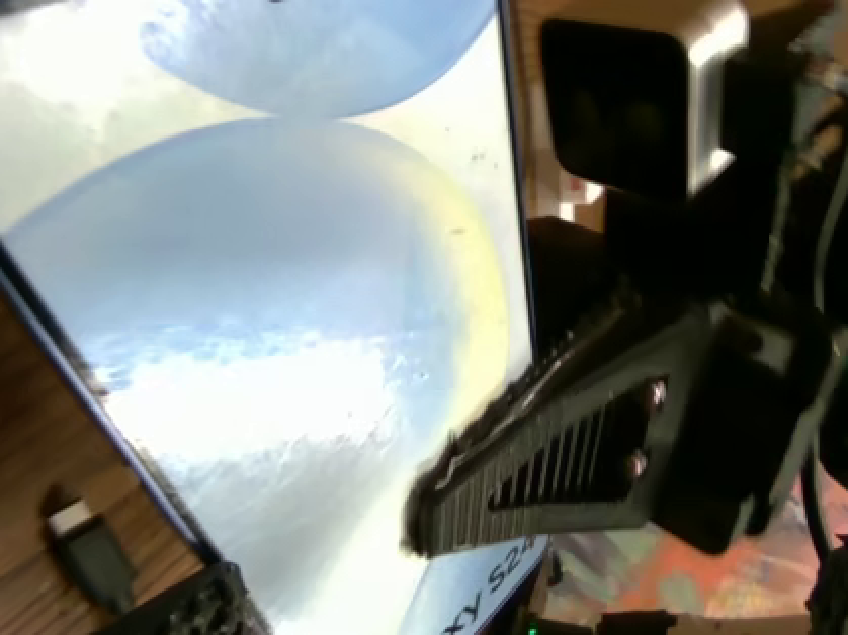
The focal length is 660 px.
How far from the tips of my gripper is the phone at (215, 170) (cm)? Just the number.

6.8

